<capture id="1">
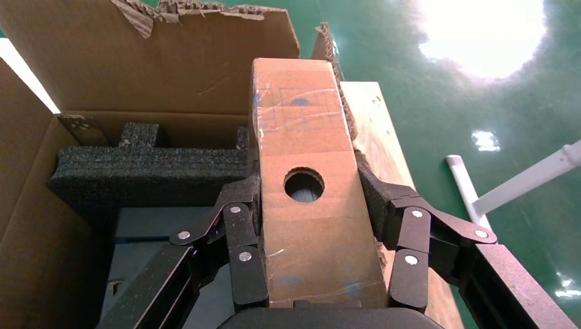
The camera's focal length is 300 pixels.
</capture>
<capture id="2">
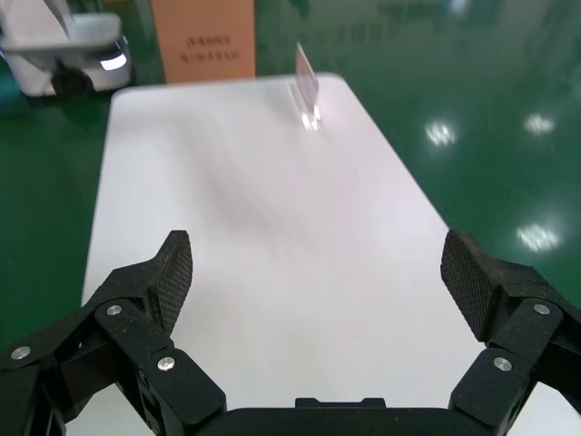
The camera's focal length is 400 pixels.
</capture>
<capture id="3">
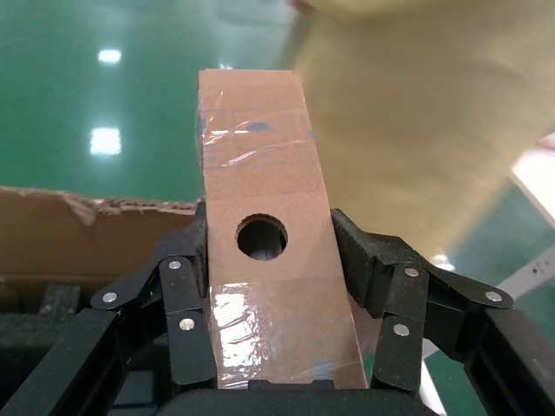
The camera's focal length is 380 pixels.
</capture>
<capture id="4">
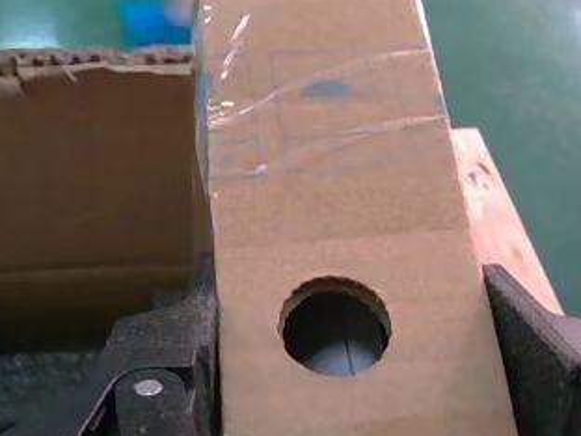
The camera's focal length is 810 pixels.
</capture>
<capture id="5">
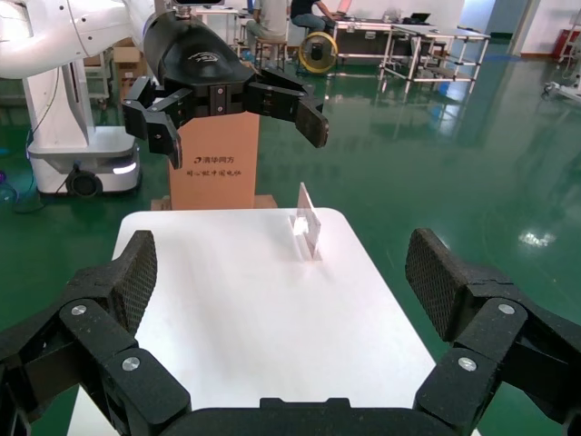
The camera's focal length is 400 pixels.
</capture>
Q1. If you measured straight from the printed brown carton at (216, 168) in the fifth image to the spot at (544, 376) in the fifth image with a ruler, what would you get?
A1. ~172.5 cm

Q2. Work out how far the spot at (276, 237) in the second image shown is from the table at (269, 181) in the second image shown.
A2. About 12.9 cm, straight-line.

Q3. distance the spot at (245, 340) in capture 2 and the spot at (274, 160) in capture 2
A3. Somewhere around 36.3 cm.

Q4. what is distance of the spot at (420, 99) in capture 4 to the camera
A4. 16.6 cm, roughly.

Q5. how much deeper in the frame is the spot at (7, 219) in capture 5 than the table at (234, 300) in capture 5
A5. Around 108.3 cm, I think.

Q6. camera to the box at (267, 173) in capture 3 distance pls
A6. About 15.6 cm from the camera.

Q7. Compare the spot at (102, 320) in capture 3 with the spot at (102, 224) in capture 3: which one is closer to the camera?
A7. The spot at (102, 320) in capture 3.

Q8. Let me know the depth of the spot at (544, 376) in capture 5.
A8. 9.9 cm, roughly.

